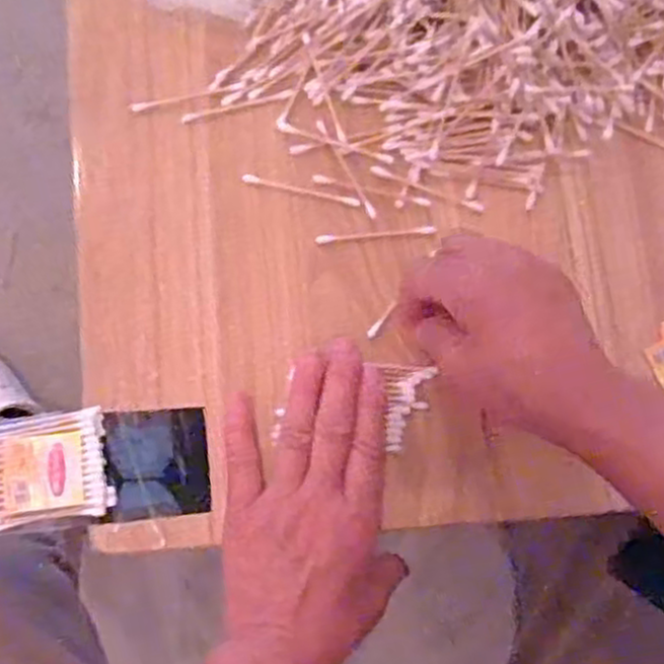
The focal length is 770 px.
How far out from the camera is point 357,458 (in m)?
0.416

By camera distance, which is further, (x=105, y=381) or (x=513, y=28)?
(x=513, y=28)

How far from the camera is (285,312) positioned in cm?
45.8

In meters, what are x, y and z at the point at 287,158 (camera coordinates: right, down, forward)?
(-0.029, -0.101, 0.483)

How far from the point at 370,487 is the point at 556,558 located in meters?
0.160

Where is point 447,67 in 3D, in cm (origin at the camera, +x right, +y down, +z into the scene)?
(6.6, -15.1, 48.5)

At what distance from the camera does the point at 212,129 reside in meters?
0.484

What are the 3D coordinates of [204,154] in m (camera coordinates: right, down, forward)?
(-0.079, -0.104, 0.479)

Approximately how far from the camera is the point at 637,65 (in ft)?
1.685

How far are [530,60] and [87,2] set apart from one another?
0.272m

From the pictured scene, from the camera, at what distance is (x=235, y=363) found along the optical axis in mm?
443

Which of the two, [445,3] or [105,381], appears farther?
[445,3]

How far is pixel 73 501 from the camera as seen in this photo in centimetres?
40.0

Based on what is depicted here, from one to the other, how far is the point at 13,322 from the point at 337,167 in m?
0.627

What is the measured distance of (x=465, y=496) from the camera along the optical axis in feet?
1.429

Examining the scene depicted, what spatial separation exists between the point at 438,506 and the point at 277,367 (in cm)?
12.2

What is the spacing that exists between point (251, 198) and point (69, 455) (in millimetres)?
187

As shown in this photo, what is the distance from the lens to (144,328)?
44.4 cm

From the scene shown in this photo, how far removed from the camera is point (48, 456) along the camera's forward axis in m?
0.404

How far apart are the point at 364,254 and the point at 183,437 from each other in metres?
0.153

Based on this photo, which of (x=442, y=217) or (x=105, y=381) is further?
(x=442, y=217)
